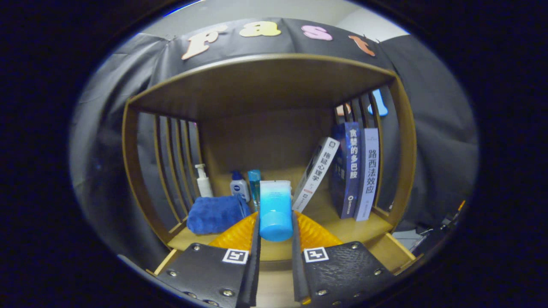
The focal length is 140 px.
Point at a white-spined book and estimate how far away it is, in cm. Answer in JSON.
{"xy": [315, 173], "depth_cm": 34.9}
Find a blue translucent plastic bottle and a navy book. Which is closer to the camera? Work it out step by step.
Blue translucent plastic bottle: pixel (275, 209), depth ~ 13.1 cm
Navy book: pixel (349, 168), depth ~ 28.5 cm
Compare the depths: 13.1 < 28.5
Closer: blue translucent plastic bottle
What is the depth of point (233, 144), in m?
0.501
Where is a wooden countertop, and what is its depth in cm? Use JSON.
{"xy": [342, 229], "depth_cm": 26.0}
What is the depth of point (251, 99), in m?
0.355
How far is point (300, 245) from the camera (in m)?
0.077
